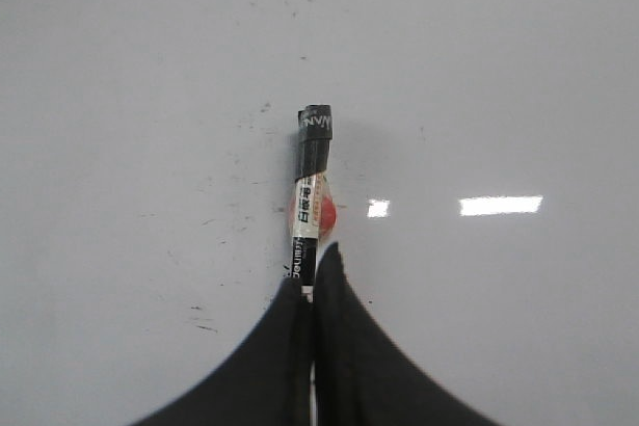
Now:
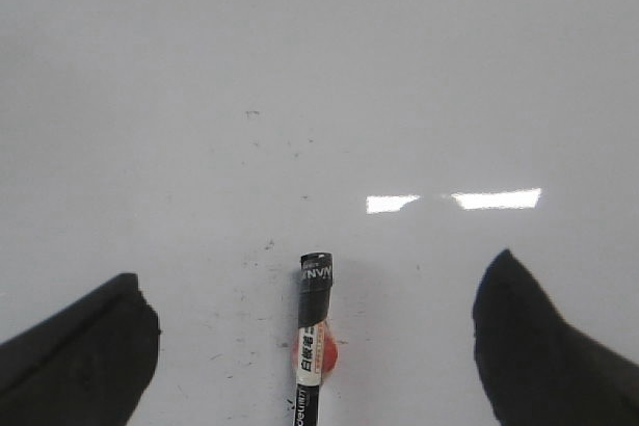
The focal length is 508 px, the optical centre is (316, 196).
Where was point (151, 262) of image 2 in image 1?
[141, 124]
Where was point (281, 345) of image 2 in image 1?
[276, 209]
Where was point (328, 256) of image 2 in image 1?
[327, 107]
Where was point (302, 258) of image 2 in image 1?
[300, 112]
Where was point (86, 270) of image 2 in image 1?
[74, 133]
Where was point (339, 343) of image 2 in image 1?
[338, 207]
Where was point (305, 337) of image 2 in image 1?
[303, 188]
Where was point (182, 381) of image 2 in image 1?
[172, 247]
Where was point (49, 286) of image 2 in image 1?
[34, 149]
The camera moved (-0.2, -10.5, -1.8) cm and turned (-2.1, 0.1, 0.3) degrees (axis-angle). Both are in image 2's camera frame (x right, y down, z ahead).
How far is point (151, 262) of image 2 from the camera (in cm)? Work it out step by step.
In image 1: (141, 124)
Lens distortion: small
Without the rotation = (141, 124) rotated by (2.1, -0.1, -0.3) degrees = (139, 106)
Disparity in y = 106 - 262 = -156 px
Pixels from centre = 106 - 196 = -90 px
Depth = (focal length * move down - pixels from centre * move ahead) / disparity = (508 * (-10.5) - (-90) * (-1.8)) / (-156) = (-5334 - 162) / (-156) = -5496 / (-156) = 35.2 cm
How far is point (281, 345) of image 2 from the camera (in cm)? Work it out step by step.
In image 1: (276, 209)
Lens distortion: small
Without the rotation = (276, 209) rotated by (2.1, -0.1, -0.3) degrees = (275, 191)
Disparity in y = 191 - 345 = -154 px
Pixels from centre = 191 - 196 = -5 px
Depth = (focal length * move down - pixels from centre * move ahead) / disparity = (508 * (-10.5) - (-5) * (-1.8)) / (-154) = (-5334 - 9) / (-154) = -5343 / (-154) = 34.7 cm
